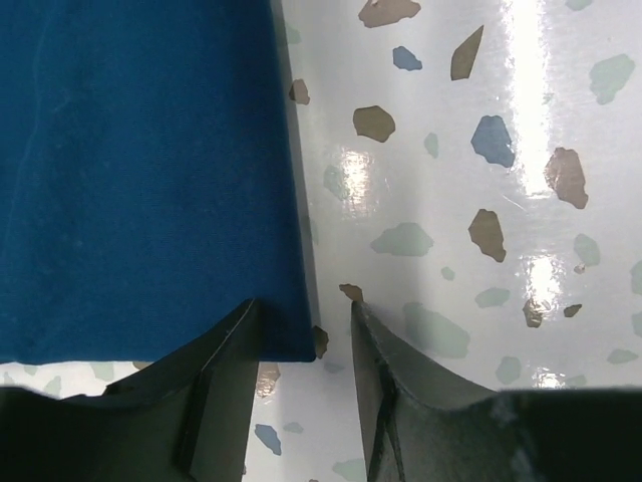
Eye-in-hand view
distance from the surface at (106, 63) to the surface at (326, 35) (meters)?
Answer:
0.088 m
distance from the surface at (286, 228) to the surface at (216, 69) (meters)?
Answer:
0.065 m
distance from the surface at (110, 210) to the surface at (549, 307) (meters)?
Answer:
0.173 m
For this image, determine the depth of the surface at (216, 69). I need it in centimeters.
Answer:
14.6 cm
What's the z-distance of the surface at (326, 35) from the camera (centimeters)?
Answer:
14.4 cm
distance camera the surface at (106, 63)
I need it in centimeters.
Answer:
15.3 cm
